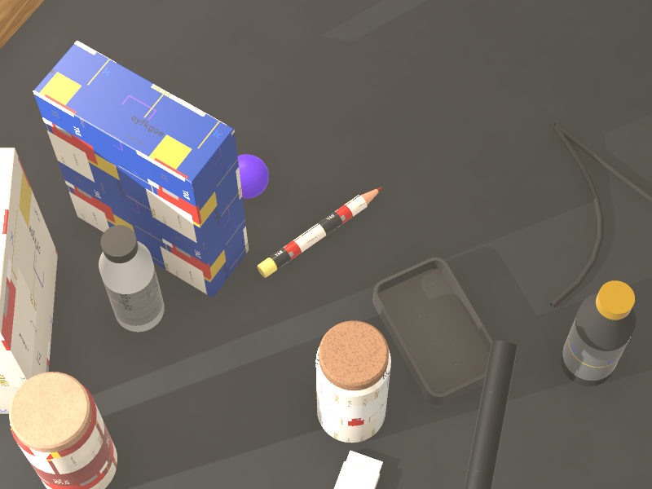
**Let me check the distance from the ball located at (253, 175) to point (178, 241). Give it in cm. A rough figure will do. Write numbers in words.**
twelve centimetres

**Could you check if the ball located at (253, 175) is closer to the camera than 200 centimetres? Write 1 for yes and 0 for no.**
1

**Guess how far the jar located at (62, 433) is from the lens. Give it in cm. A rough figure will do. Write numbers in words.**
one hundred nine centimetres

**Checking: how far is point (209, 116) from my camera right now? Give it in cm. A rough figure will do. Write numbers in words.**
one hundred twelve centimetres

